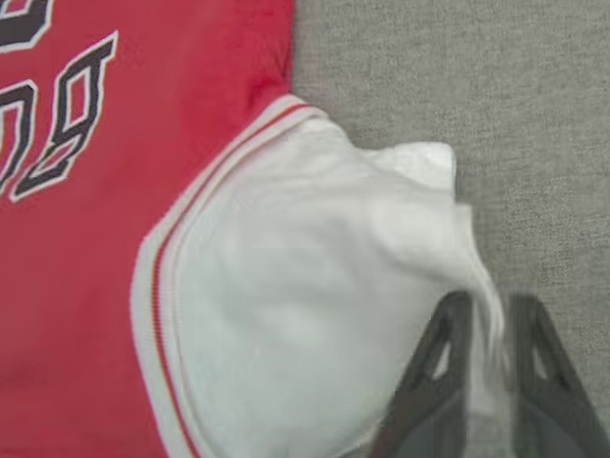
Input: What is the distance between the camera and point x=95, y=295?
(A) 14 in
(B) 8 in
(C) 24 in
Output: B
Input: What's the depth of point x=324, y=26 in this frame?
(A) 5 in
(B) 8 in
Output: B
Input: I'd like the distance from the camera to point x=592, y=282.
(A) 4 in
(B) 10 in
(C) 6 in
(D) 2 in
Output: C
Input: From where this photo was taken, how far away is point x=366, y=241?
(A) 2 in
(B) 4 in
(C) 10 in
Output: B
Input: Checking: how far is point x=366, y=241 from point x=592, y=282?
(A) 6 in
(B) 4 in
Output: B
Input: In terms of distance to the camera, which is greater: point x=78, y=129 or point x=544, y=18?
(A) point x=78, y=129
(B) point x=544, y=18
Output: A
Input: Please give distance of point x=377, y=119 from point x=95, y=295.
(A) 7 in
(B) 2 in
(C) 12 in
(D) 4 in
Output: D
